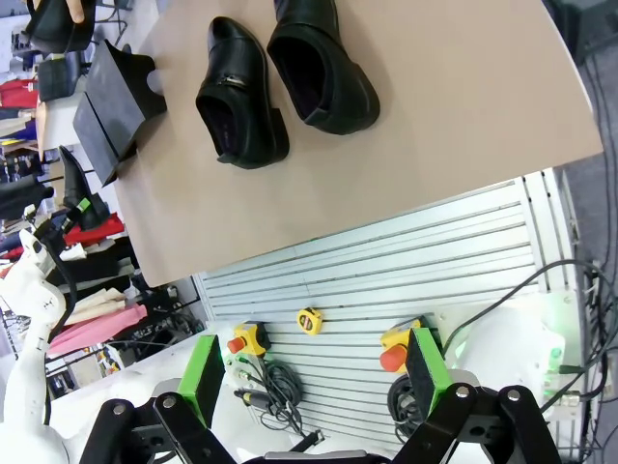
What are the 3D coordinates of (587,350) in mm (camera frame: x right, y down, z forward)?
(427, 171, 391)

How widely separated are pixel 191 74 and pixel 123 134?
0.878 feet

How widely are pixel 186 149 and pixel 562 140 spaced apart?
2.175 ft

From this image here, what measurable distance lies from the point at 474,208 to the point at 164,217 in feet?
2.344

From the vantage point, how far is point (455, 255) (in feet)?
1.699

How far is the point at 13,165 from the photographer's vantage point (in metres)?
5.434

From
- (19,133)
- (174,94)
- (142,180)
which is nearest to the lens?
(174,94)

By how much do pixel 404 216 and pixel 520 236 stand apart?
195 mm

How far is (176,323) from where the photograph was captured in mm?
3427

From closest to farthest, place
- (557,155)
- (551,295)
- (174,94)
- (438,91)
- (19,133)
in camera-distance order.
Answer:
(557,155) → (438,91) → (551,295) → (174,94) → (19,133)

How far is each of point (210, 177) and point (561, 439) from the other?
833mm

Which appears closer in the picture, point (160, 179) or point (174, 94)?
point (174, 94)

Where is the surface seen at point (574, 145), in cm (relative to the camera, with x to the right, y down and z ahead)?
(25.7, -8.9, 26.0)

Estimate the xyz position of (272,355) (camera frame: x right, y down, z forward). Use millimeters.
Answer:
(-98, 327, 942)

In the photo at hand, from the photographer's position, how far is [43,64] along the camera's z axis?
2217mm

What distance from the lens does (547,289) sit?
42.3cm

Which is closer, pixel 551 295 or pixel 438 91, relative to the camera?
pixel 438 91

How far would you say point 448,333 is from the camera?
0.550 meters

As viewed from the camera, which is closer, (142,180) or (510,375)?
(510,375)

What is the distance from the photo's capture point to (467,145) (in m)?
0.336

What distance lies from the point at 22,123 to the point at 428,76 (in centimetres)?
475.0

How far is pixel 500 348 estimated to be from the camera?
46.7 cm

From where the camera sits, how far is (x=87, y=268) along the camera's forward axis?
5.412ft
